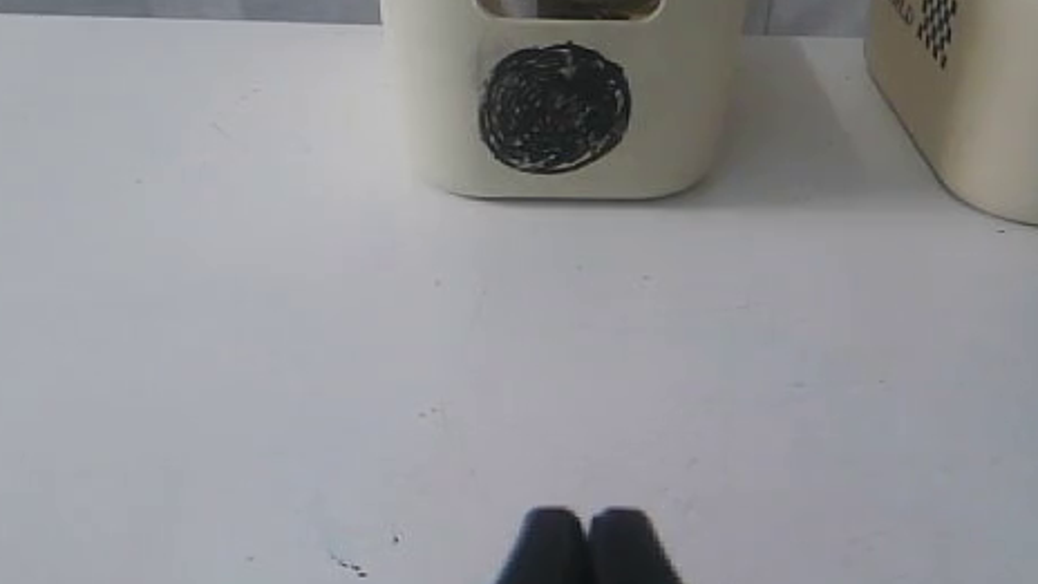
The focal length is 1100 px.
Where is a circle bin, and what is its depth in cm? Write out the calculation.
Location: (522, 108)
Opposite edges: (381, 3), (746, 3)
Size in the image = 746 - 381 = 365 px
True size ~ 15.6 cm
Depth = focal length * true size / size in the image = 1100 * 15.6 / 365 = 47.0 cm
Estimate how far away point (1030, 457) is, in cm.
38.7
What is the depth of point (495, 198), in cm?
52.0
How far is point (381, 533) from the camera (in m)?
0.343
